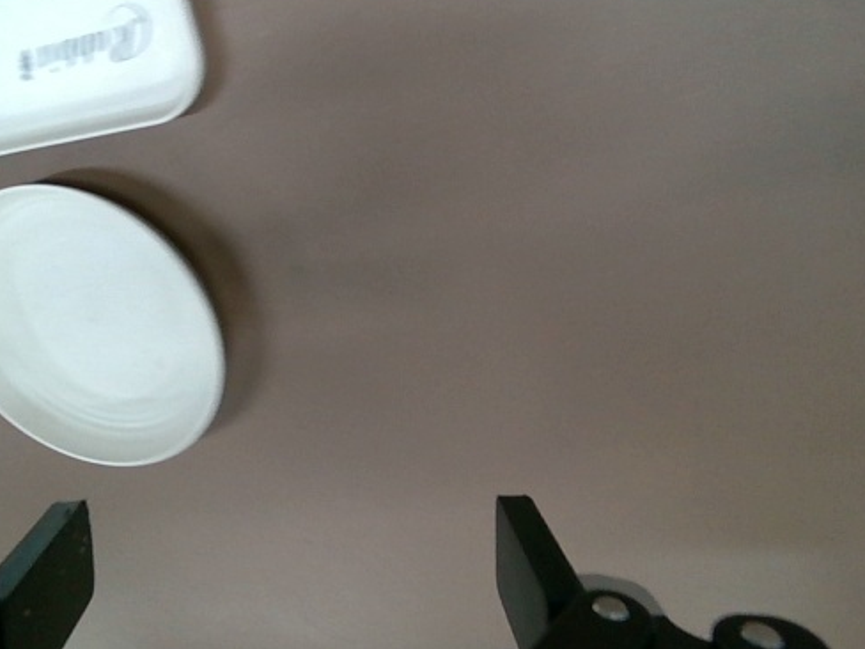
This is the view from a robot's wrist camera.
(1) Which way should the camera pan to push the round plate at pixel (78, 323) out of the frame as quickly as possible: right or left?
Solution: Right
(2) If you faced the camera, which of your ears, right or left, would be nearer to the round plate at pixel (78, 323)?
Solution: Right
